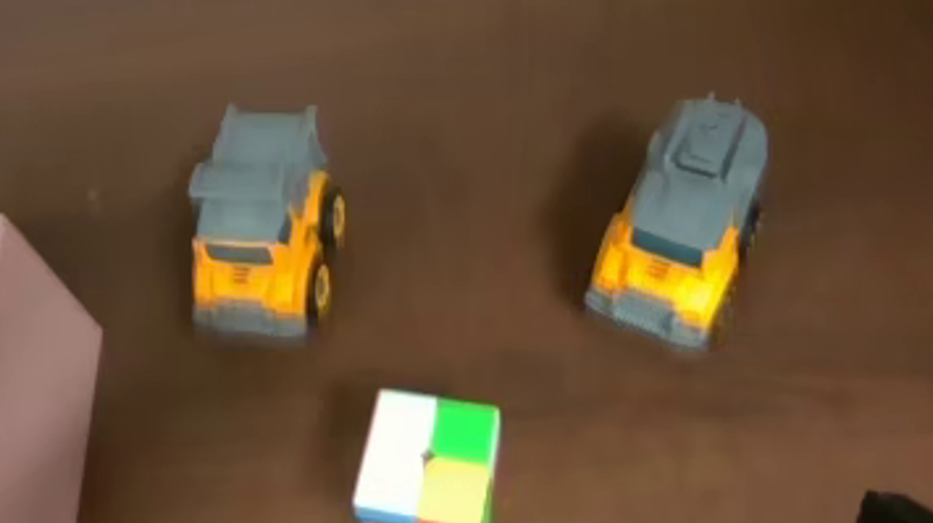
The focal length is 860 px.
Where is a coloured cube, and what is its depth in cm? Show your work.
Location: (434, 434)
Edges: (360, 467), (493, 486)
Size in the image = √((493 - 360)² + (486 - 467)²) = 134 px
Actual size ≈ 5.2 cm
Distance = focal length · actual size / size in the image = 860 · 5.2 / 134 = 33.4 cm
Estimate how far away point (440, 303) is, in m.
0.429
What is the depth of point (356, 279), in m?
0.442
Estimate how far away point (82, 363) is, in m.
0.413
